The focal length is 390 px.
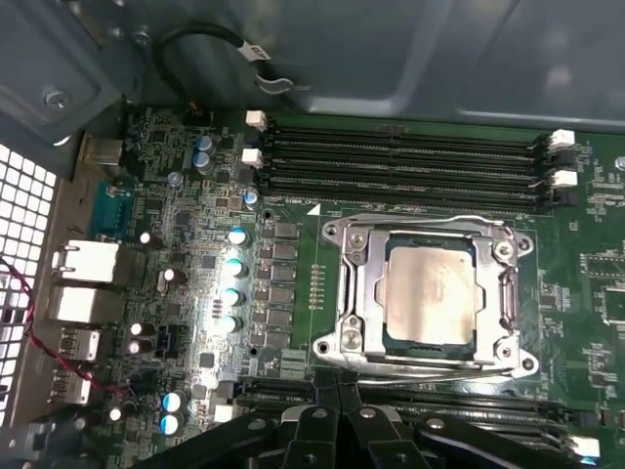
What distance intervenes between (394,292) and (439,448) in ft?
0.27

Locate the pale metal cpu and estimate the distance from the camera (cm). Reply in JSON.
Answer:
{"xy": [429, 296], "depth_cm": 17.6}

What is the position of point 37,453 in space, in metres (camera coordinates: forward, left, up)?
(0.150, 0.107, -0.084)

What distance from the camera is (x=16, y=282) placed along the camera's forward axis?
0.469 feet

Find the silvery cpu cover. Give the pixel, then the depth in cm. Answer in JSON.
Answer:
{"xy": [429, 360], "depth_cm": 17.3}

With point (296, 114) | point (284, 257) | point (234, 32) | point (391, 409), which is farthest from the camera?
point (296, 114)

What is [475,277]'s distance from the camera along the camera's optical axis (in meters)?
0.18

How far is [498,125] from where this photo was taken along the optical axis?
20.0 centimetres

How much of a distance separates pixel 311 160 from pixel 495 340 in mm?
122

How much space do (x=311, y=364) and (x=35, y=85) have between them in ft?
0.50

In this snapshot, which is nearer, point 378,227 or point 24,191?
point 24,191

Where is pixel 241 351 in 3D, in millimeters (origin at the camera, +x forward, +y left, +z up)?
(180, 32, -52)

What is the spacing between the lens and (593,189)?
19.3 cm

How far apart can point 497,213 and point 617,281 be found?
0.211ft

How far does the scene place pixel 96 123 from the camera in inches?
6.83

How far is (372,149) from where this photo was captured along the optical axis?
0.20m

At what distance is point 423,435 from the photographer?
0.343 feet

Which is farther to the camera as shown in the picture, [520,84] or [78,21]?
[520,84]

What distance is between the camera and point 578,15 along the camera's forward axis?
13.2cm
